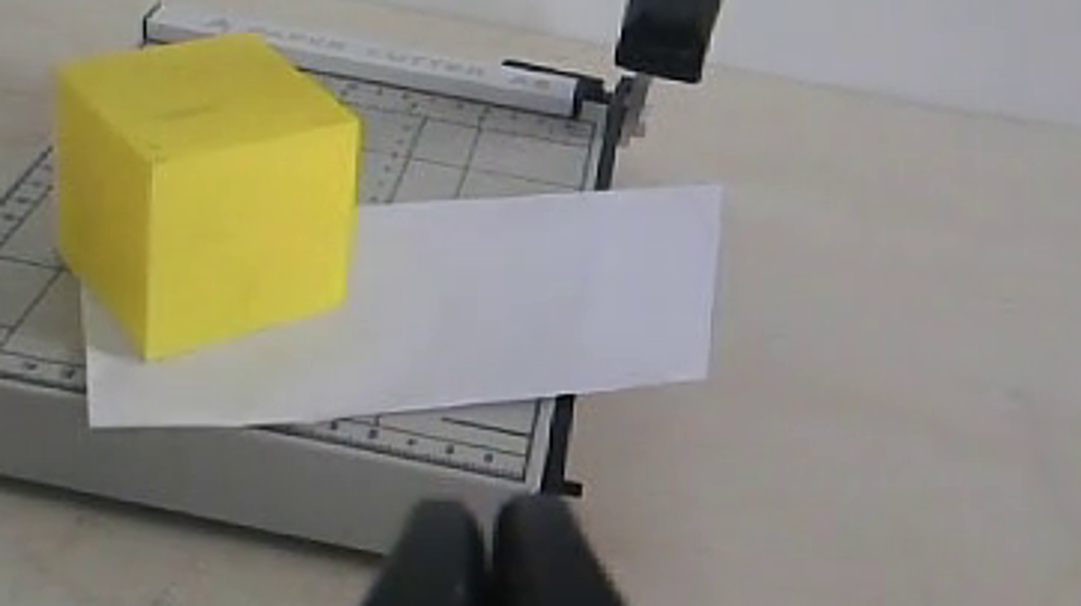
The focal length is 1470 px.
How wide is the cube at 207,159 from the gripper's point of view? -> About 3.3 inches.
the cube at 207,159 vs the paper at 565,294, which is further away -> I'd go with the paper.
